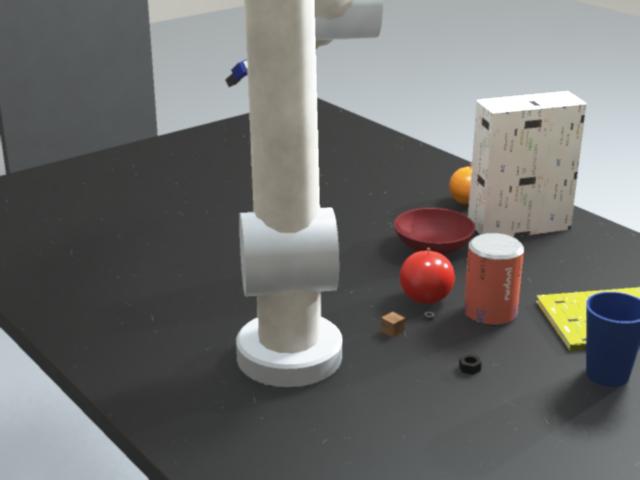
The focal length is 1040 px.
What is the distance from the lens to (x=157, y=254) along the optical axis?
1629 mm

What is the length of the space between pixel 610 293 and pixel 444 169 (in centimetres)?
66.2

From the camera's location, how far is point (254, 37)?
1.20m

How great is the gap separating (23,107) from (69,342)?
197.9 cm

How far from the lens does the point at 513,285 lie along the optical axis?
141.6 centimetres

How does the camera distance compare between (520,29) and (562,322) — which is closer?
(562,322)

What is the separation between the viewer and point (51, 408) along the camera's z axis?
279.4cm

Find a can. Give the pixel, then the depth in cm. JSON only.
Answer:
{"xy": [493, 279], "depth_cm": 140.3}

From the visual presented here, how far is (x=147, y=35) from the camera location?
11.133 ft

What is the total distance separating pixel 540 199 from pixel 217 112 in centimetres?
336.5

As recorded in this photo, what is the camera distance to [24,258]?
161.6cm

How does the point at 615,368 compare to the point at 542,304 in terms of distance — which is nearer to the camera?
the point at 615,368

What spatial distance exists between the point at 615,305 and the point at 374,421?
348 mm

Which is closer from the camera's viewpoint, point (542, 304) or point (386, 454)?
point (386, 454)

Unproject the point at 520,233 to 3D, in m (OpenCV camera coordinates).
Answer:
(0.325, -0.011, 1.686)

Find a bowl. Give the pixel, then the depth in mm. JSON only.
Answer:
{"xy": [434, 230], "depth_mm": 1688}

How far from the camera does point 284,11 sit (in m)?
1.18

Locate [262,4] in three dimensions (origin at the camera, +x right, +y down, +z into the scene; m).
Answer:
(-0.065, -0.267, 1.181)

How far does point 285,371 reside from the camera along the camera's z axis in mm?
1291
